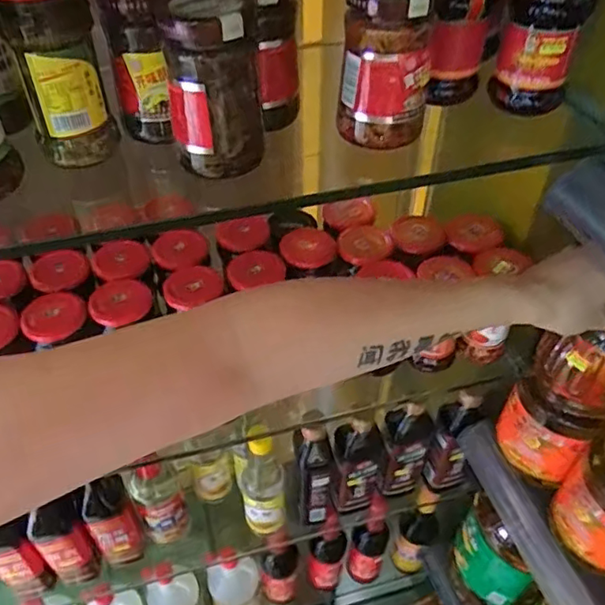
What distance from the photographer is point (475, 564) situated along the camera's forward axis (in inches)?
35.29

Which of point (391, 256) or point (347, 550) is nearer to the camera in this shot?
point (391, 256)

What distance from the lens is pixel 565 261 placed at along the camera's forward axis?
1.723 feet

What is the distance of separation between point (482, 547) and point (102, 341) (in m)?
0.762

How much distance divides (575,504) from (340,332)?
388 millimetres

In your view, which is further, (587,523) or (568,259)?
(587,523)

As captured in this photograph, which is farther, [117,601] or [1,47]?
[117,601]

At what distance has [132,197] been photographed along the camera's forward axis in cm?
49.0

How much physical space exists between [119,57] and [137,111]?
45 millimetres

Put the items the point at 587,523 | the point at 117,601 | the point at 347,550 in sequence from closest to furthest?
the point at 587,523 < the point at 117,601 < the point at 347,550

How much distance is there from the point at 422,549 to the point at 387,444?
1.216 feet

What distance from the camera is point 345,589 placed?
120.7 centimetres

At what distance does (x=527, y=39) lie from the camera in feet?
1.544

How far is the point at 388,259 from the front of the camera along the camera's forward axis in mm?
656

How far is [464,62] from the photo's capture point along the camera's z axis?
498 mm

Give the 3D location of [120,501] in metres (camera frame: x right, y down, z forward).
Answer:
(-0.238, 0.259, 0.732)

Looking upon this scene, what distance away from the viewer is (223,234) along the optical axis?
0.674 m

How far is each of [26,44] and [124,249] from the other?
309 millimetres

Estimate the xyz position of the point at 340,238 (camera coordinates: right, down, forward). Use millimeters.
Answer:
(46, -77, 680)

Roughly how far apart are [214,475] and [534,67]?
68.1cm

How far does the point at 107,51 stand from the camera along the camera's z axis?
0.417 meters

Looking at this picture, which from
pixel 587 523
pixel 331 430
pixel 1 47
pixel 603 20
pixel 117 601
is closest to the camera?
pixel 1 47

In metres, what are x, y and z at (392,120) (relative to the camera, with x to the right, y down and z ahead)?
(0.072, -0.144, 0.449)
